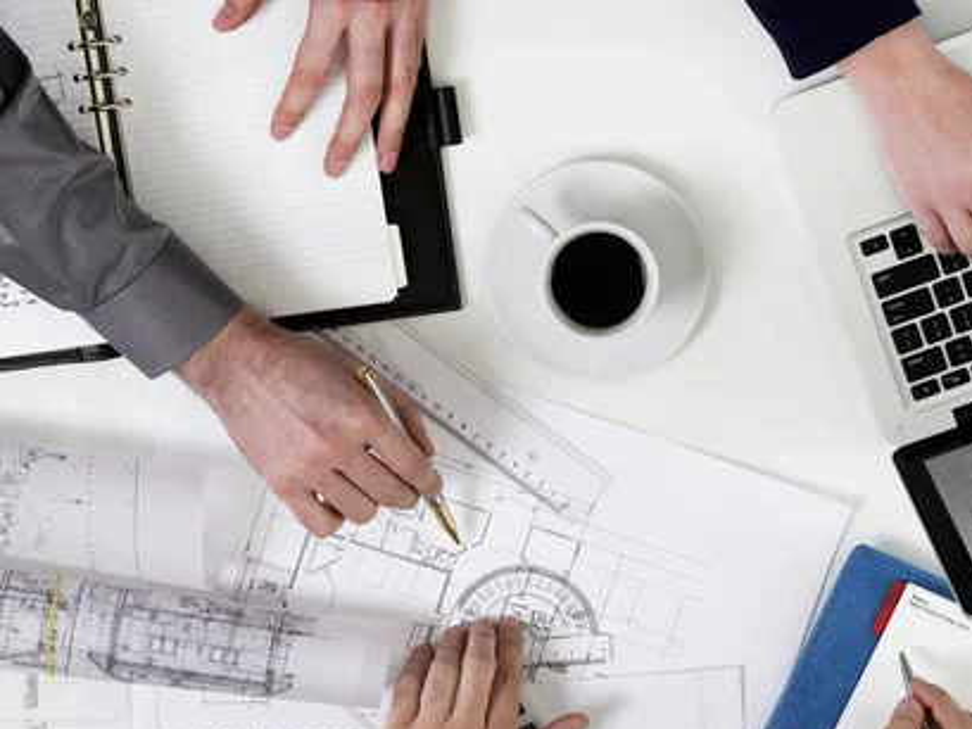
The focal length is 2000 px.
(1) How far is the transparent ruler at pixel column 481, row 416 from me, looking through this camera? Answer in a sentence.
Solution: Relative to the camera, the transparent ruler at pixel column 481, row 416 sits at a depth of 1.24 metres.
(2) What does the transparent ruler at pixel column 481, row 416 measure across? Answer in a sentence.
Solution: Edge to edge, the transparent ruler at pixel column 481, row 416 spans 0.04 metres.
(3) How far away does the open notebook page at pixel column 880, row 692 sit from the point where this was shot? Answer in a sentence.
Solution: The open notebook page at pixel column 880, row 692 sits 1.25 metres from the camera.
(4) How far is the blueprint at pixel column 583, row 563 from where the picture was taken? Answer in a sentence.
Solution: The estimated depth of the blueprint at pixel column 583, row 563 from the camera is 1.25 metres.
